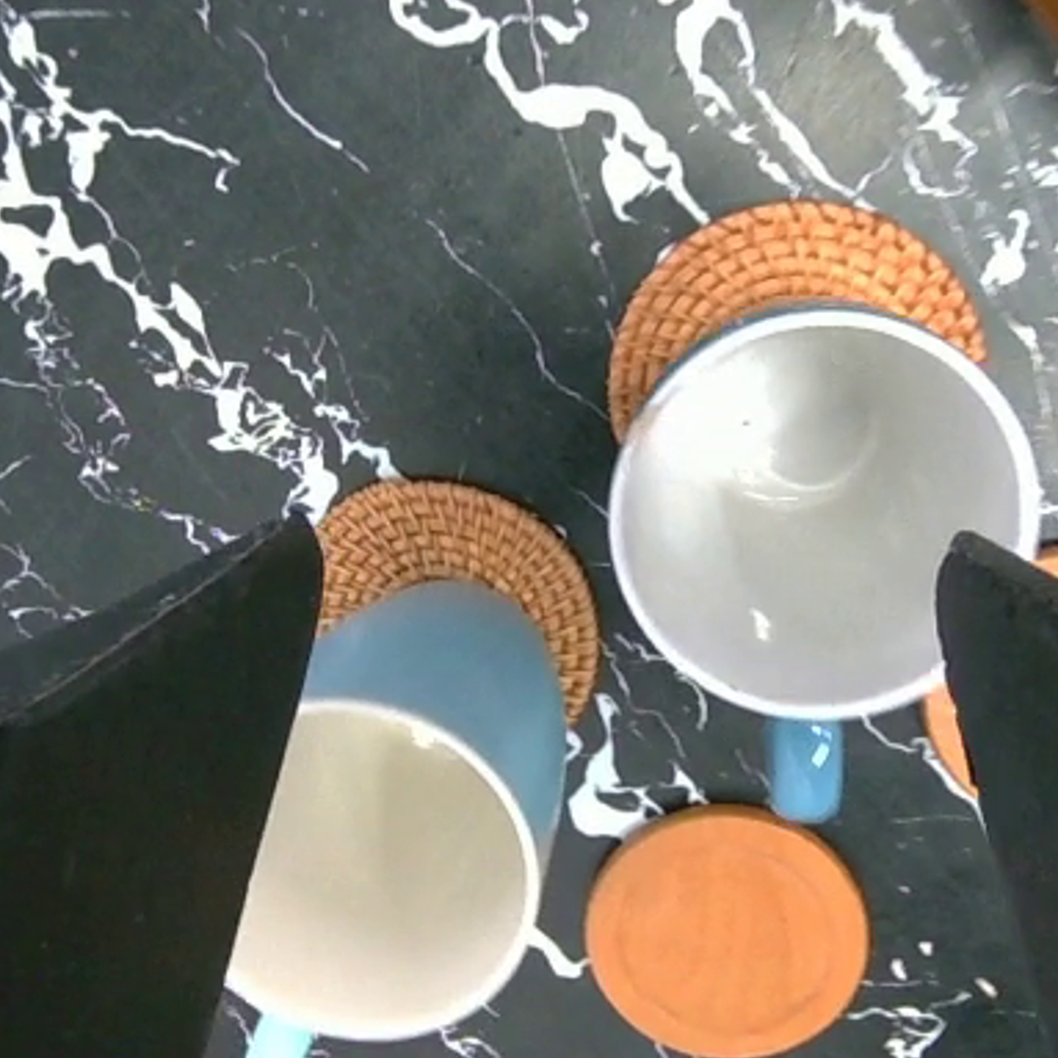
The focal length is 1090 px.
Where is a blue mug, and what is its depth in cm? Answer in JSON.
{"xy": [805, 462], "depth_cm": 30.9}
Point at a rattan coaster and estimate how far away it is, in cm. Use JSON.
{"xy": [769, 255], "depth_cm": 30.0}
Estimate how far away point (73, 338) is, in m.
0.331
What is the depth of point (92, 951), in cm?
9.0
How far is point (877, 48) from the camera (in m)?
0.295
